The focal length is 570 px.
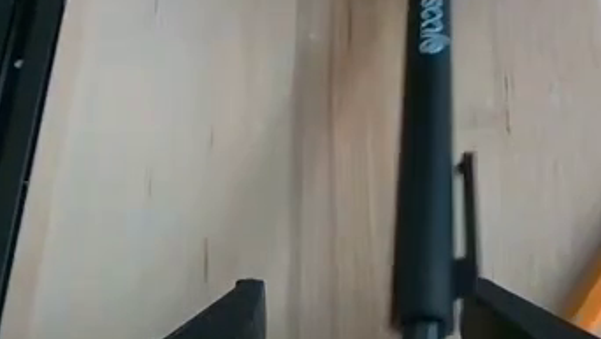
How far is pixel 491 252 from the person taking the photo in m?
0.122

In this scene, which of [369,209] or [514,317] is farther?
[369,209]

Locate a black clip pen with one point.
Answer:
[427, 130]

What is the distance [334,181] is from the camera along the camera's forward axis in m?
0.132

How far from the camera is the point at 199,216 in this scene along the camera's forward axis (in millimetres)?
131

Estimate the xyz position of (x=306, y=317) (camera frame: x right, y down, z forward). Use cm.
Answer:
(0.1, 3.1, 12.0)

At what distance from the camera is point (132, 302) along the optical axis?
0.408ft

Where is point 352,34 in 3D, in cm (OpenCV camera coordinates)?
(1.3, -3.4, 14.8)

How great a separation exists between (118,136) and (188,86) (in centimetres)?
2.1

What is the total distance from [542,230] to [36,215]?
115 mm

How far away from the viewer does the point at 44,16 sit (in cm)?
15.7

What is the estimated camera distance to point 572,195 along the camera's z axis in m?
0.126

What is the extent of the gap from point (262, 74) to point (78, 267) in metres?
0.063

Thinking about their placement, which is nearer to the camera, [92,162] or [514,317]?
[514,317]

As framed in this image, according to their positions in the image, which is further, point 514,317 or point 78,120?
point 78,120

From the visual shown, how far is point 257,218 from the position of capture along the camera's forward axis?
0.130 metres

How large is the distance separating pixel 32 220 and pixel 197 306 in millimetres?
45

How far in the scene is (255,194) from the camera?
0.434 feet
